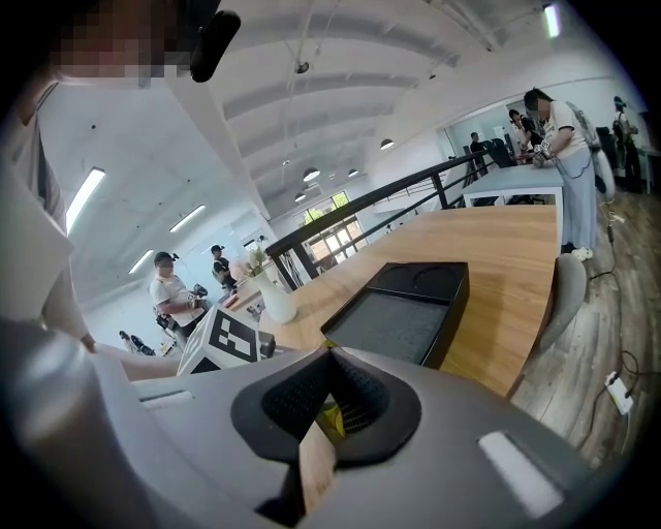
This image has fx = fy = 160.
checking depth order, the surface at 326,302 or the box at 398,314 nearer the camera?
The box at 398,314
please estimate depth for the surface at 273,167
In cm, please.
451.5 centimetres
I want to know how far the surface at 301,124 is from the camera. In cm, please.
331.4 centimetres
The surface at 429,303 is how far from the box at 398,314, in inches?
2.2 inches
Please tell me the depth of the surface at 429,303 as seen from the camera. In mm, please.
236 millimetres
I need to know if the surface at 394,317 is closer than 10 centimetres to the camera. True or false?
False
